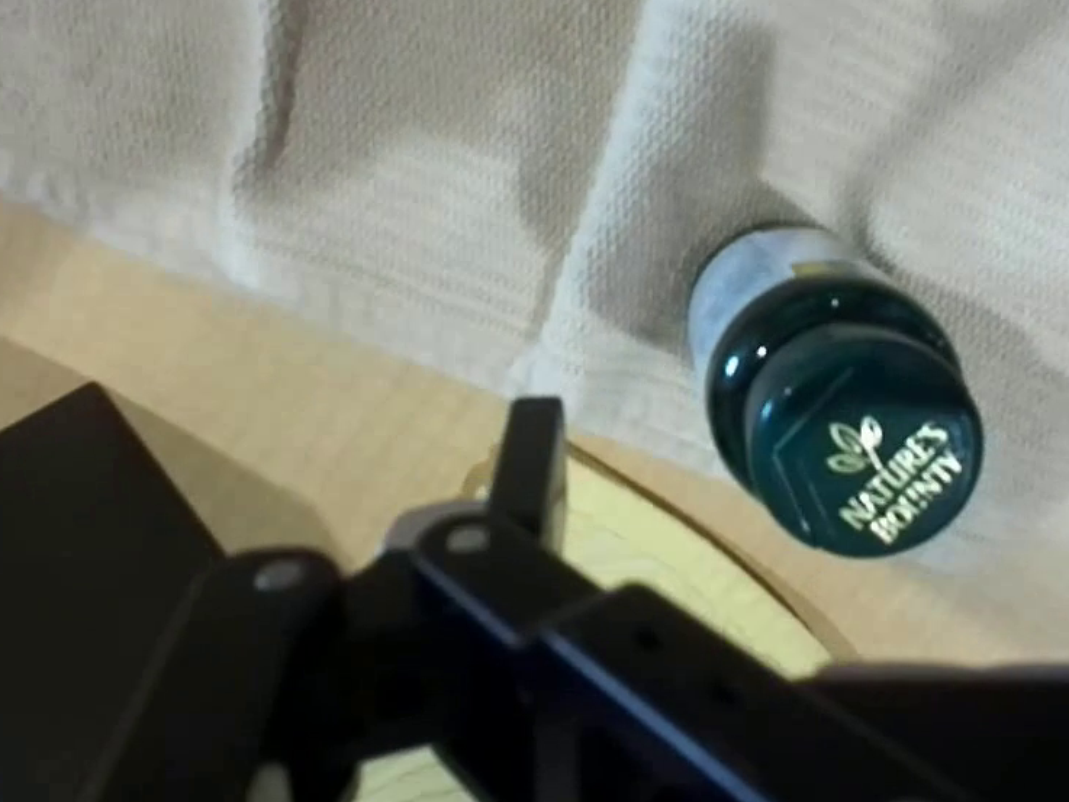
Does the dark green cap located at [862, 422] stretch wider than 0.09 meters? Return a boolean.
false

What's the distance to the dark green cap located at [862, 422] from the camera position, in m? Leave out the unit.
0.195

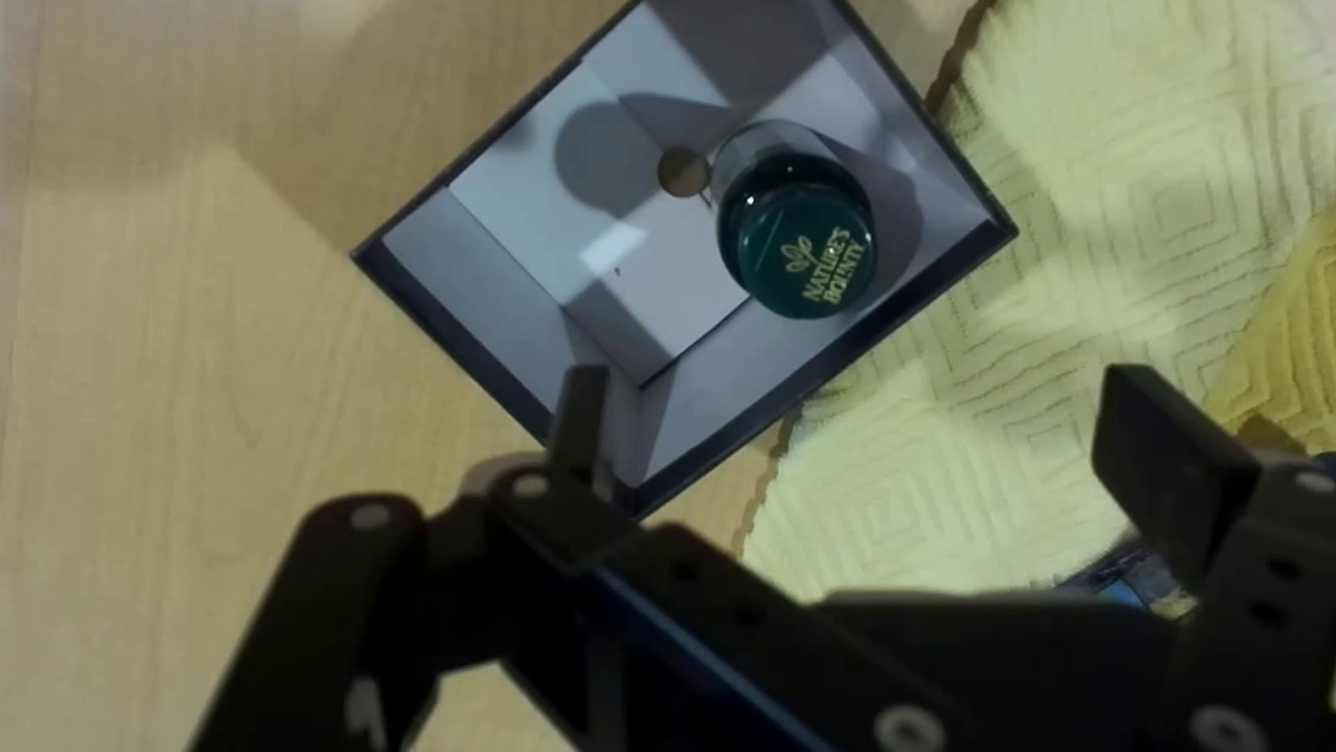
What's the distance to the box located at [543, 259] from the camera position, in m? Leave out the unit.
0.365

